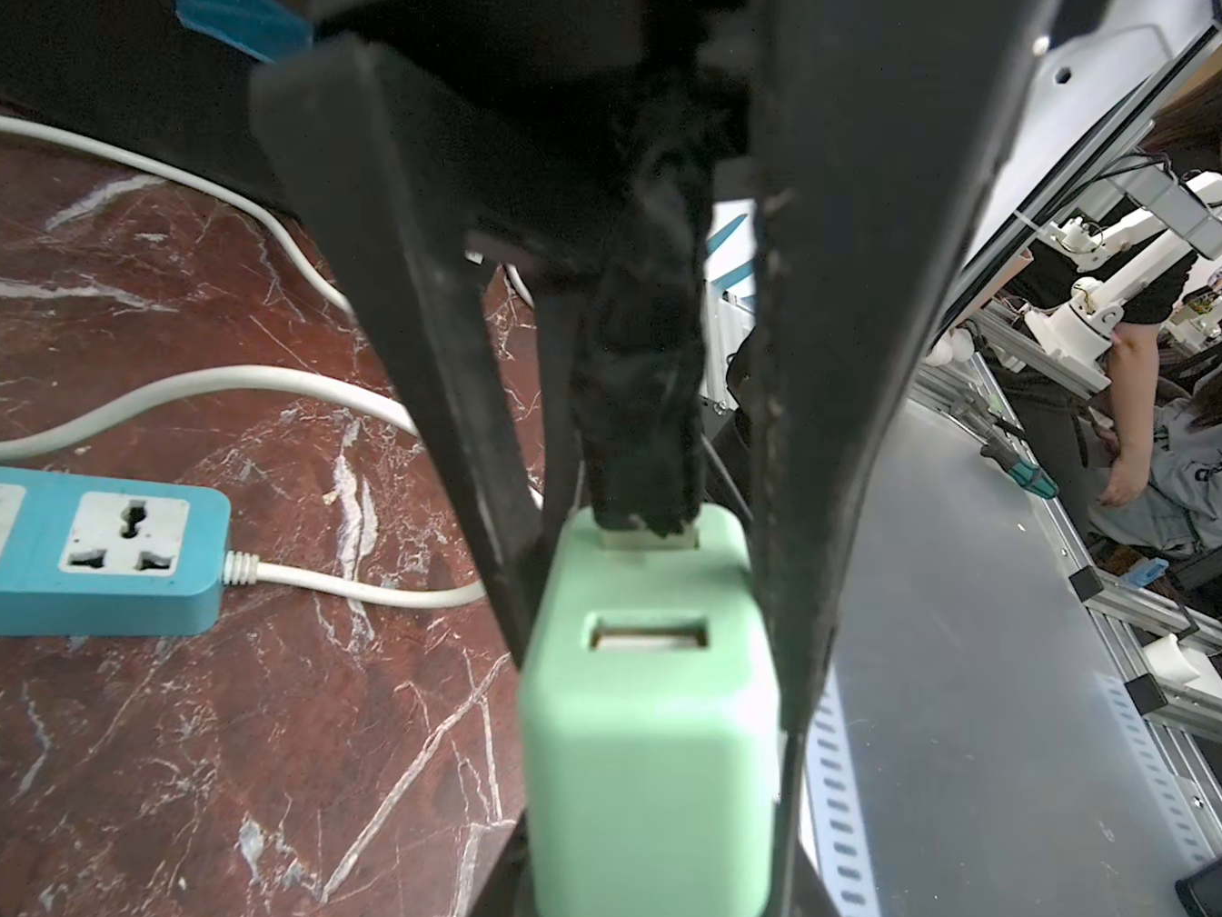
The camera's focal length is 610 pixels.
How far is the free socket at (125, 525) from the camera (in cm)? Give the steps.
Physical size: about 3.2 cm
Edge pixels: (121, 574), (128, 494)
Size in the image = sqrt((128 - 121)^2 + (574 - 494)^2) = 80 px
Distance = focal length * physical size / size in the image = 610 * 3.2 / 80 = 24.4 cm
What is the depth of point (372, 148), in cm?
6.3
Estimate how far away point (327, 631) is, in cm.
28.0
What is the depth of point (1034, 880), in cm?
39.3
